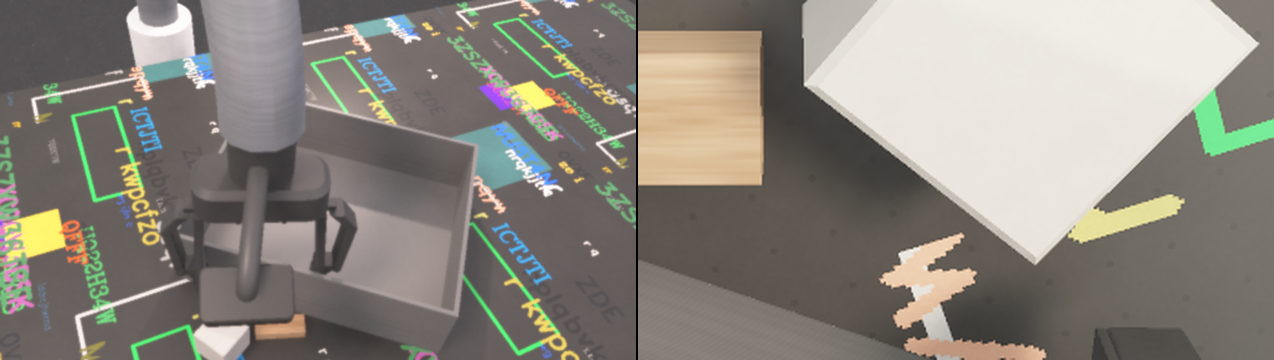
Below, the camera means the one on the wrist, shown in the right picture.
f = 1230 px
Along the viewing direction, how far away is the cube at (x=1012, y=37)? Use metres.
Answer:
around 0.130 metres
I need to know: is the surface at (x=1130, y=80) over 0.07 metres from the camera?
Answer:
yes
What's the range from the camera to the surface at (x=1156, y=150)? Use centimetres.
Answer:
around 17.5 centimetres
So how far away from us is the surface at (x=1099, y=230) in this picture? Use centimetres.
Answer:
around 17.9 centimetres
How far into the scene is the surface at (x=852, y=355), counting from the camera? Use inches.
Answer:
around 6.9 inches
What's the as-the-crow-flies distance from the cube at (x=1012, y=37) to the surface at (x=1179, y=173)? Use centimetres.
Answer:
around 5.5 centimetres
